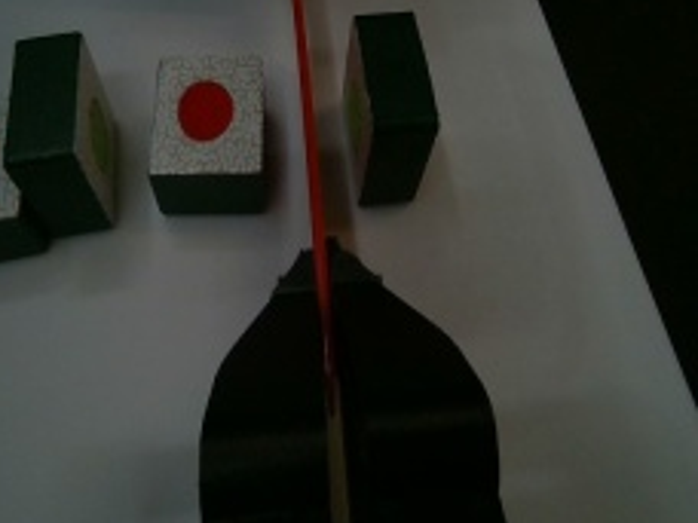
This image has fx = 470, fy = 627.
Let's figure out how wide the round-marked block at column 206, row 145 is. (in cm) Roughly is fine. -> 3 cm
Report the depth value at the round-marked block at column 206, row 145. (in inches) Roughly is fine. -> 6 in
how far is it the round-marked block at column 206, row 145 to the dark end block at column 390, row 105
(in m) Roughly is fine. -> 0.06 m
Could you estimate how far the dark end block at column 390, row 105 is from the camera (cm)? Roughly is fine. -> 14 cm
